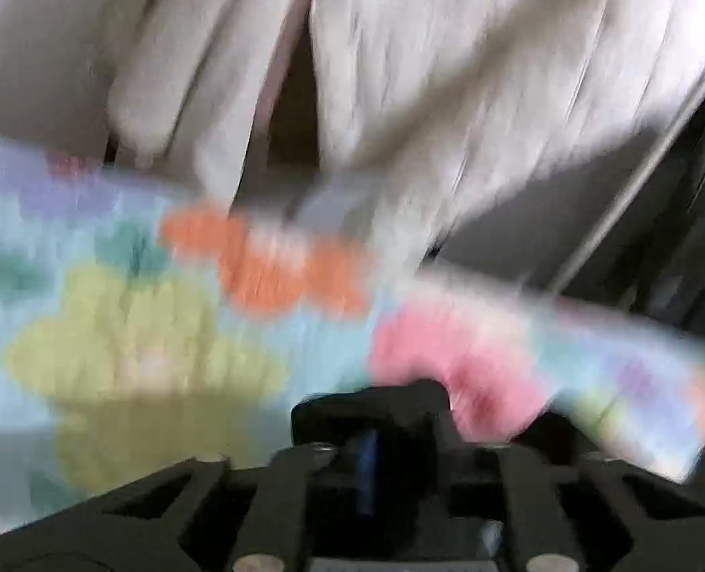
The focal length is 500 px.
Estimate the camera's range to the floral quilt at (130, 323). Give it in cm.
approximately 24.3 cm
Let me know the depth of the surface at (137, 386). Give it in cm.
approximately 21.7 cm
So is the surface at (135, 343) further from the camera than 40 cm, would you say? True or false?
false
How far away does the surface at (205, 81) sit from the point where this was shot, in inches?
approximately 20.8 in
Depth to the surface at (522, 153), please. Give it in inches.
approximately 20.8 in
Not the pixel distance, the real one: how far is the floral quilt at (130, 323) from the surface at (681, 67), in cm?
approximately 65.3 cm
